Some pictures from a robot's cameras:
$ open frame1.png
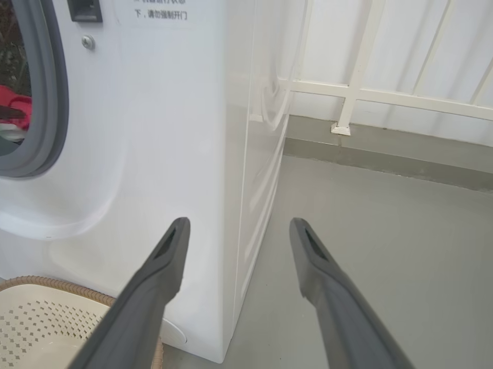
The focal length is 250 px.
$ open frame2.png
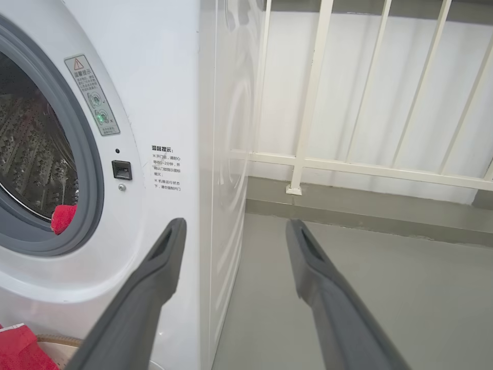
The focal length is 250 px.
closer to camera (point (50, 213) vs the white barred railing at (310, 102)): point (50, 213)
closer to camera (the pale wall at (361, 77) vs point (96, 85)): point (96, 85)
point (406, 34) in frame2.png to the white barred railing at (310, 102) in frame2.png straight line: 42.4 centimeters
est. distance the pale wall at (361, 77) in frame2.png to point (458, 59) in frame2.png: 34.6 centimeters
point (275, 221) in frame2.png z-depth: 102.4 centimeters
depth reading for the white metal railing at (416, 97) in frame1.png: 83.8 centimeters
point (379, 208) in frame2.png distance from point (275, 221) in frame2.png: 45.5 centimeters
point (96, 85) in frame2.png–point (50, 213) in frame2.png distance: 30.3 centimeters
